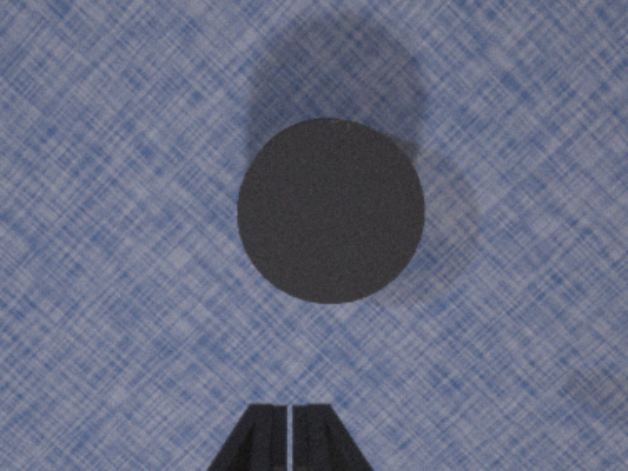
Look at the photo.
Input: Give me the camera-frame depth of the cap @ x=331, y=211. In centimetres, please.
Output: approx. 15.9 centimetres
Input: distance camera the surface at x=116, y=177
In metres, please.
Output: approx. 0.176 metres
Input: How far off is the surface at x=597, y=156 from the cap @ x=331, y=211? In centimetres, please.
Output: approx. 9.0 centimetres
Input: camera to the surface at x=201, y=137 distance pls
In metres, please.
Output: approx. 0.174 metres
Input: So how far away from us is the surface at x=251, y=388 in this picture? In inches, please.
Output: approx. 7.6 inches
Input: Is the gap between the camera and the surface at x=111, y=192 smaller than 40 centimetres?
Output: yes
